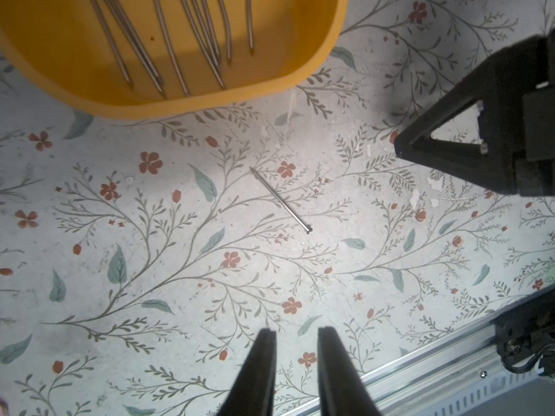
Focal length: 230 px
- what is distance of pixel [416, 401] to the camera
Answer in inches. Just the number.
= 10.9
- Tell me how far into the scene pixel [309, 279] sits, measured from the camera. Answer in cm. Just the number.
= 22.3
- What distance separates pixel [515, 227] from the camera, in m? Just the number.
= 0.245
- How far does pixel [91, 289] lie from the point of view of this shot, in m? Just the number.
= 0.198
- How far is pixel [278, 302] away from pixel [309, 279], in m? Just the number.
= 0.036
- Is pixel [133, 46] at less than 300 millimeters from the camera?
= yes
